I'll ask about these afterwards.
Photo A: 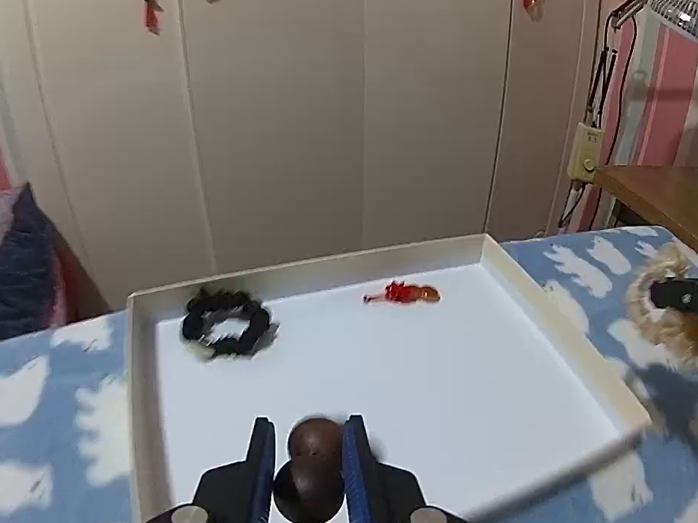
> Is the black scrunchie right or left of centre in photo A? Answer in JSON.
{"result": "left"}
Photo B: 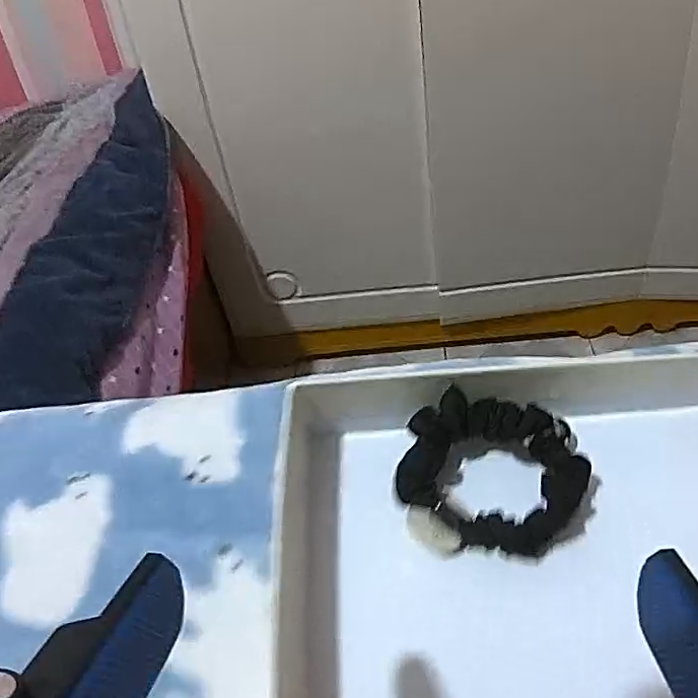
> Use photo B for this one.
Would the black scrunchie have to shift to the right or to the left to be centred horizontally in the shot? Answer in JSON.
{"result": "left"}
